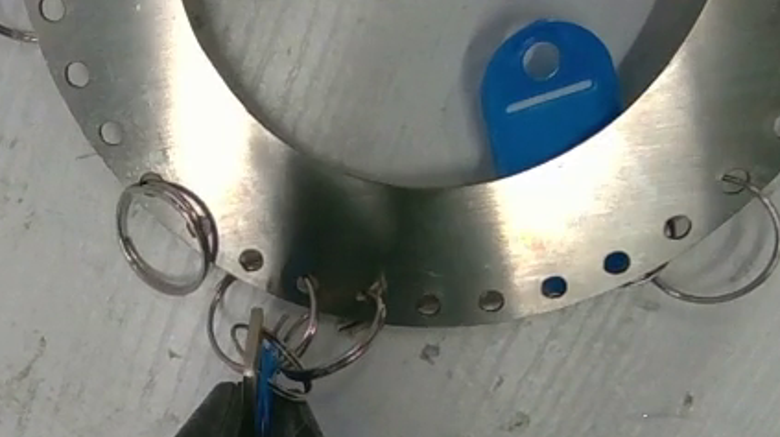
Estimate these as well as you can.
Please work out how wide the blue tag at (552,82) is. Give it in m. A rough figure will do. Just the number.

0.02

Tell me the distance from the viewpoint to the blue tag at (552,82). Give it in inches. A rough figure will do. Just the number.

5

